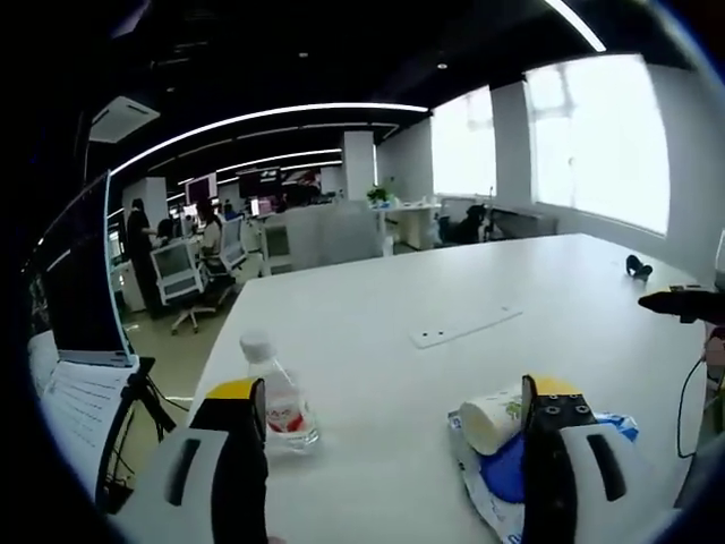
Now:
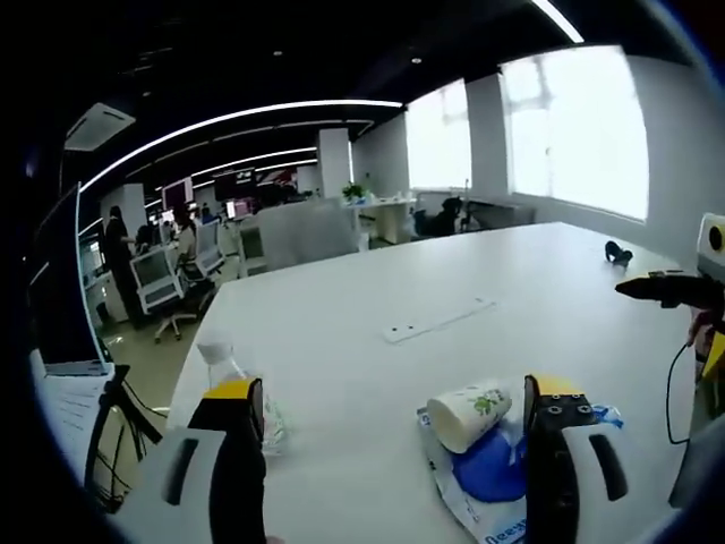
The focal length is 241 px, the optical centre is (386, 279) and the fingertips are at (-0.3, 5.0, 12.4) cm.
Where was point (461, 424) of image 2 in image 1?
[494, 427]
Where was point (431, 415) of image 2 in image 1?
[462, 418]
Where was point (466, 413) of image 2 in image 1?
[499, 416]
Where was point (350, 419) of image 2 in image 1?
[381, 421]
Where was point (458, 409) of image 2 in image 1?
[491, 413]
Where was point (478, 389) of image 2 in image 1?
[507, 394]
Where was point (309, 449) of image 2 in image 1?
[338, 449]
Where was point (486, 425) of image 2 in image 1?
[516, 429]
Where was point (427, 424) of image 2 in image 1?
[458, 427]
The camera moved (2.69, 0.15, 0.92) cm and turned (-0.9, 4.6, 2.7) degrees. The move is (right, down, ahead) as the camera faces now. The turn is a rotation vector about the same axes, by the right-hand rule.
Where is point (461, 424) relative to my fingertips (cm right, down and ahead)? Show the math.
In image 1: (494, 427)
Lens distortion: too large to triangulate
Estimated depth ≈ 19.3 cm
Right of the camera ≈ 7.2 cm
Down from the camera ≈ 13.9 cm
Offset = (right, down, depth) − fingertips = (7.2, 13.9, 19.3) − (-0.3, 5.0, 12.4) = (7.5, 8.9, 6.9) cm
Between the fingers? no
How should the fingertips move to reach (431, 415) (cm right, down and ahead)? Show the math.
In image 1: (462, 418)
Lens distortion: too large to triangulate
Estimated depth ≈ 24.1 cm
Right of the camera ≈ 5.1 cm
Down from the camera ≈ 15.5 cm
Offset = (right, down, depth) − fingertips = (5.1, 15.5, 24.1) − (-0.3, 5.0, 12.4) = (5.4, 10.5, 11.7) cm
Between the fingers? no
